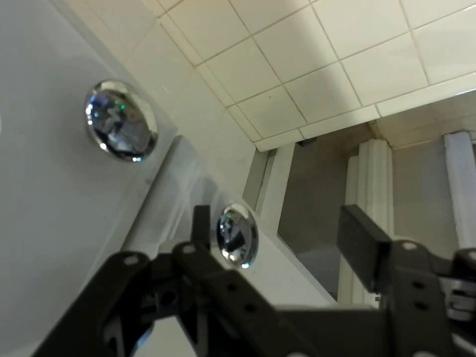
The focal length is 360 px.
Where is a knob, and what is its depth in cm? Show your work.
Position in the image: (120, 115)
Endpoints: (92, 87), (148, 154)
Span in pixels = √((148 − 92)² + (154 − 87)²) = 87 px
Real span ≈ 3.2 cm
Distance from the camera = focal length × real span / span in pixels = 360 × 3.2 / 87 = 13.2 cm
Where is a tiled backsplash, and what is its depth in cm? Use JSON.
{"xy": [314, 66], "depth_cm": 65.2}
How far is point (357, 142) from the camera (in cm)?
200.8
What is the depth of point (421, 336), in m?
0.07
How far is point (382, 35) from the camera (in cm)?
57.9
